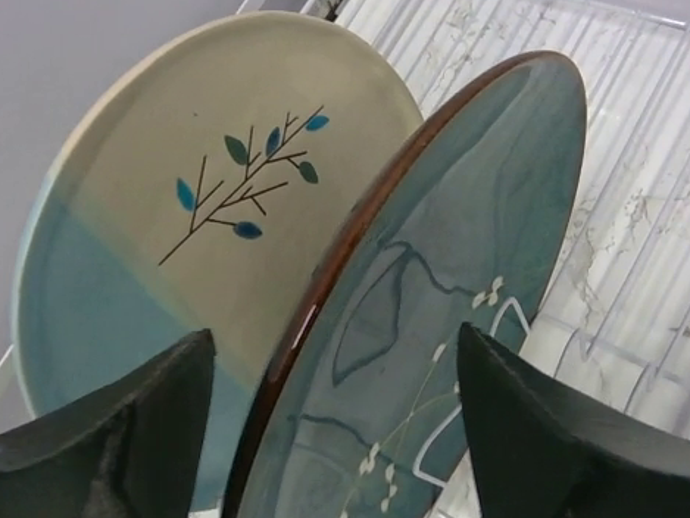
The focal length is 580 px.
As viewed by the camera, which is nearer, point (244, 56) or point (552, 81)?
point (552, 81)

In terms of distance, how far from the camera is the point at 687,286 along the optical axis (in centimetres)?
29.9

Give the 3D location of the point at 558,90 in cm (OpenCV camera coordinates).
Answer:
(6.3, -5.0, 17.0)

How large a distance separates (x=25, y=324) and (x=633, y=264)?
0.943 feet

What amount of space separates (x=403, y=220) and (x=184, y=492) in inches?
2.96

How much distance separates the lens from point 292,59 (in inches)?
8.30

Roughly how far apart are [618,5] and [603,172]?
0.372 feet

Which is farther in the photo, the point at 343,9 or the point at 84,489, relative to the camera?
the point at 343,9

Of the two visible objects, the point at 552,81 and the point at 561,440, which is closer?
the point at 561,440

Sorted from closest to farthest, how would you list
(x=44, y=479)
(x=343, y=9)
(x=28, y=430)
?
(x=44, y=479), (x=28, y=430), (x=343, y=9)

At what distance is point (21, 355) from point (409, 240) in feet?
0.402

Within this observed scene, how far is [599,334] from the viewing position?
11.90 inches

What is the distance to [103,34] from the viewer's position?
0.329m

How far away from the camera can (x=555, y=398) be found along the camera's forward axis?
95mm

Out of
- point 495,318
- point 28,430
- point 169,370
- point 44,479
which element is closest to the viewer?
point 44,479

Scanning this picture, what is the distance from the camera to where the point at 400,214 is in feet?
0.421

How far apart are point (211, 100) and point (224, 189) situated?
32mm

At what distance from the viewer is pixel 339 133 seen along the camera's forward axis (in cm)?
23.9

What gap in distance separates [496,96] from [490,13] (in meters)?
0.283

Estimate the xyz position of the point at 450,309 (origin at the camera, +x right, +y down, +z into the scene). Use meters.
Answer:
(0.033, 0.016, 0.182)

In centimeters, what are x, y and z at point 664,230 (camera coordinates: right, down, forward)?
(17.3, -1.5, 31.1)

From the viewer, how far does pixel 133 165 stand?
7.21 inches

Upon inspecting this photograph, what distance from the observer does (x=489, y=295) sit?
0.206 m
